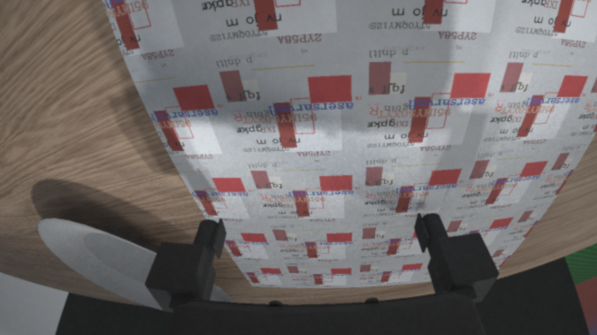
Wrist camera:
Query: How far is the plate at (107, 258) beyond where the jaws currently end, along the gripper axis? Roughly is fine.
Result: 33 mm.
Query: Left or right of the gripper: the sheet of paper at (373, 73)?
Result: Right.
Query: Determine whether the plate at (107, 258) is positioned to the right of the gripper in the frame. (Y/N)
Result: N.
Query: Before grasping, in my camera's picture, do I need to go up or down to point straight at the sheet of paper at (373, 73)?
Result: Up.
